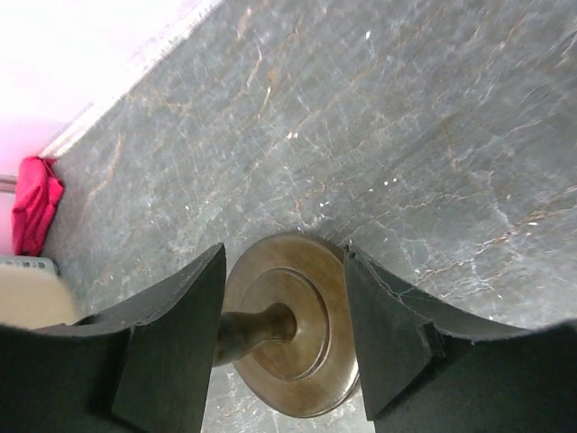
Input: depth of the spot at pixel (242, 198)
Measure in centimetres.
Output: Estimated at 37 centimetres.
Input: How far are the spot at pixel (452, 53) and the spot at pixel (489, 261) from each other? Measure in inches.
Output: That's roughly 6 inches.
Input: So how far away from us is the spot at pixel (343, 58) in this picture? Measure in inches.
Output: Its depth is about 12 inches.
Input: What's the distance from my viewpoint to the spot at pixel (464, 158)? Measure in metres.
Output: It's 0.25 metres away.
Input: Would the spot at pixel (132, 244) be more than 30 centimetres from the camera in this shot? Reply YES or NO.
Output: YES
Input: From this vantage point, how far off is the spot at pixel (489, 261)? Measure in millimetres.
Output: 233 millimetres or so.
